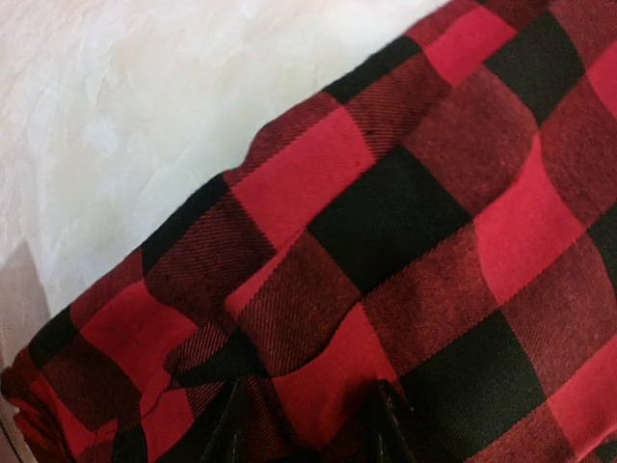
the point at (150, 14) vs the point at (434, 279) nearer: the point at (434, 279)
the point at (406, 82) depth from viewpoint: 10.3 centimeters
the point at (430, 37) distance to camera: 10.3 centimeters
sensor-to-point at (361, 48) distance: 10.8 centimeters
